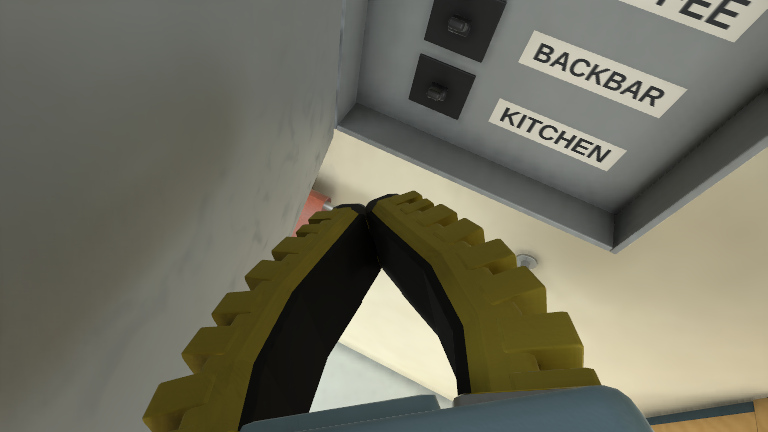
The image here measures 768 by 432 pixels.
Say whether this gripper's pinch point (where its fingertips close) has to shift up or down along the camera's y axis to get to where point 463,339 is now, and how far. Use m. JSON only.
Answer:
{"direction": "down", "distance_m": 0.017}

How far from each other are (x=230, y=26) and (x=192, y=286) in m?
0.110

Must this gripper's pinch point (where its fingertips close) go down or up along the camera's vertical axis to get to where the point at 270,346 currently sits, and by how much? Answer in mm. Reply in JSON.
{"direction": "down", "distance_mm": 22}

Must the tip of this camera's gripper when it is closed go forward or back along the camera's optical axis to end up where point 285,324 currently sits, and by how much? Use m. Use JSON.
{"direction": "back", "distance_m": 0.051}

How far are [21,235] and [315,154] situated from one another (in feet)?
0.910

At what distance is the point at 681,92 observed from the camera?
0.986 ft

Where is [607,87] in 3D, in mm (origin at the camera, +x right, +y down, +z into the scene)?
(193, -111, 321)

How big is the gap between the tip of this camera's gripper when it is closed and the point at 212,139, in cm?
7.6

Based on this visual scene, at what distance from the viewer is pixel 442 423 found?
46mm

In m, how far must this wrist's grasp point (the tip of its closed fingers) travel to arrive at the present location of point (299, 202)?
0.209

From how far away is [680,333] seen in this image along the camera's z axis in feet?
1.930

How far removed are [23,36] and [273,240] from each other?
0.718ft

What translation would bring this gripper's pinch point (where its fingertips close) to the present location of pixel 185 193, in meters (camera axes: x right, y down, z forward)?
(-0.071, -0.016, -0.001)

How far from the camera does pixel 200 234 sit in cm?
16.0

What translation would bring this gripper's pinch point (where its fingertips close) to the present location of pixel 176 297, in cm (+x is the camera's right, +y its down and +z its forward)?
(-8.2, 2.6, 1.3)

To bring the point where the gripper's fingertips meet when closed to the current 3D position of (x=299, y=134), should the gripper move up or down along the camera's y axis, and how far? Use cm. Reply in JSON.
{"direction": "up", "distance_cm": 6.8}

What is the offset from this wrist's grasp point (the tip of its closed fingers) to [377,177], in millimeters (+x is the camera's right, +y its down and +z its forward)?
(-7, -72, 478)

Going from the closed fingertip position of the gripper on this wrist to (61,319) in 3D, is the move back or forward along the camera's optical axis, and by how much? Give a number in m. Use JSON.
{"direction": "back", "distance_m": 0.044}

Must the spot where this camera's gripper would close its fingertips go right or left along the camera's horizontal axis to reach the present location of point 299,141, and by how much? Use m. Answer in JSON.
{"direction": "left", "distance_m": 0.060}

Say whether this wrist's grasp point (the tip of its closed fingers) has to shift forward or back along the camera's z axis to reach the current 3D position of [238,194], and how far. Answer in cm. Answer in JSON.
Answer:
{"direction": "forward", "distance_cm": 5.0}
